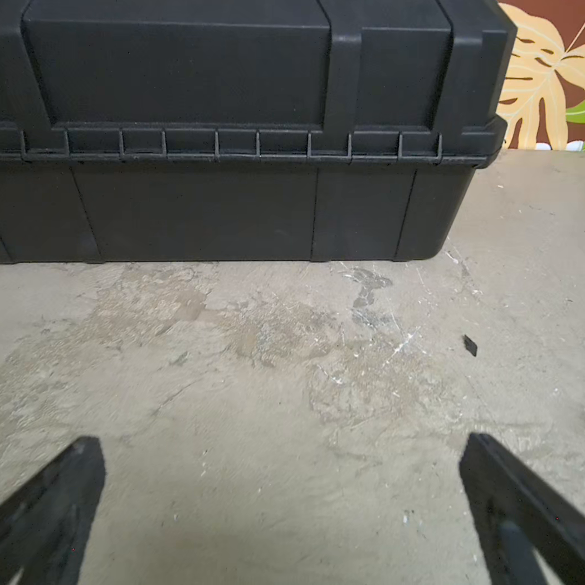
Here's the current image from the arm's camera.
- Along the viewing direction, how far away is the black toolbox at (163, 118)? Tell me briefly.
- 0.230 m from the camera.
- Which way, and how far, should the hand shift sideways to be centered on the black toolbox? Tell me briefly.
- 0.076 m left or so.
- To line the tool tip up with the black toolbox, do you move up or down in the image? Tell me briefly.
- Move the hand up.
